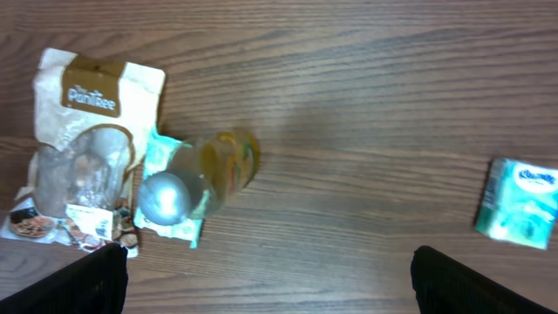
Picture this frame reflected across its vertical center line. On which side of the grey cap @ (171, 190), right or left, does the teal packet @ (516, 218) land?
A: right B: left
Answer: B
To look directly at the grey cap @ (171, 190), should a person sharing the camera's viewpoint turn left or right?
A: right B: left
Answer: B
If the teal packet @ (516, 218) were pushed to the right in the image, would it end up nearer the photo's centre?
A: no B: yes
Answer: A
